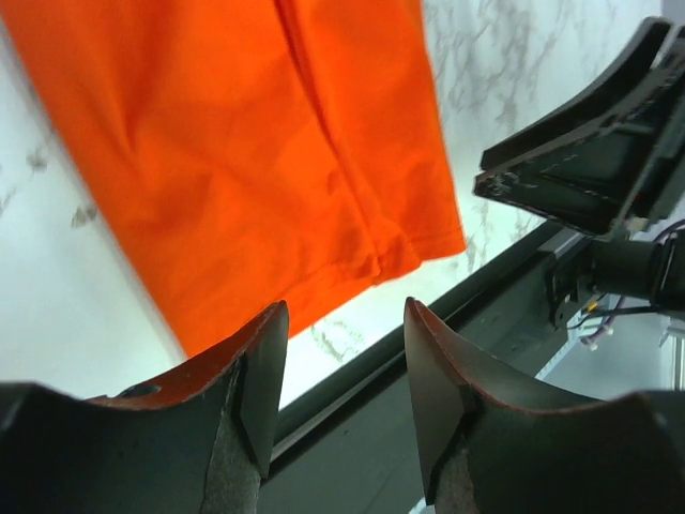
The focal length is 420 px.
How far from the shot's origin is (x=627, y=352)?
606 millimetres

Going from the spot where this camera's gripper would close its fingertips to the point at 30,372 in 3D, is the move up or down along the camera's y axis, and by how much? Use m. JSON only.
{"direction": "down", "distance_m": 0.027}

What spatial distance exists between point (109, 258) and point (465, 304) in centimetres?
27.3

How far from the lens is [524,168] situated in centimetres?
24.5

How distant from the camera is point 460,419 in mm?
75

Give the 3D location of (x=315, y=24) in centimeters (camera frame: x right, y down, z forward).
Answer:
(-1.7, -12.1, 21.5)

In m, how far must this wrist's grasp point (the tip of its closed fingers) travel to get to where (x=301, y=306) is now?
0.092

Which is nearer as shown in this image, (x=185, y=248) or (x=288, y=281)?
(x=185, y=248)

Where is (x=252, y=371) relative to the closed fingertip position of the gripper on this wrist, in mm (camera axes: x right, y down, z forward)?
(-20, 7, -55)

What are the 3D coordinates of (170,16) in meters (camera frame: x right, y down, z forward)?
(-0.072, -0.097, 0.167)

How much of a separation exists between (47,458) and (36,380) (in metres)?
0.169

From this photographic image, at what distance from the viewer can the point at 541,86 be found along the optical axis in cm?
37.3

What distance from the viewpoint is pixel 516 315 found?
0.395 metres

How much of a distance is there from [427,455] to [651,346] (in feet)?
2.438

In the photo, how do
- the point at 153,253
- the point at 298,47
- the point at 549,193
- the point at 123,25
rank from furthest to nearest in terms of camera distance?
the point at 549,193 > the point at 298,47 > the point at 153,253 > the point at 123,25

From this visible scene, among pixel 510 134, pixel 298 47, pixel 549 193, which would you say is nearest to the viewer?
pixel 298 47

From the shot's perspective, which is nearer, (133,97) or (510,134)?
(133,97)

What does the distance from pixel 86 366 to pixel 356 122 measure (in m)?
0.183

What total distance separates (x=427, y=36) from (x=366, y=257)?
15.7cm

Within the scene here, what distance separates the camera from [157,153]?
17.6 cm

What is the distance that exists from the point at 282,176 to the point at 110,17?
0.308 ft

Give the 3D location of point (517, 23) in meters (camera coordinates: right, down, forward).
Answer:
(0.138, -0.192, 0.338)

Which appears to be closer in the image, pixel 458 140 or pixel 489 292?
pixel 458 140

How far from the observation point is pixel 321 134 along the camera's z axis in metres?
0.223

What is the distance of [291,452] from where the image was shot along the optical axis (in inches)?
10.11

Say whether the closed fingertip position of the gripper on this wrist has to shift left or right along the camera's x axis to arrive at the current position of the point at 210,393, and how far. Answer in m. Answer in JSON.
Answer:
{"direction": "left", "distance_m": 0.022}

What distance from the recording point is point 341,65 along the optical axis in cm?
23.0
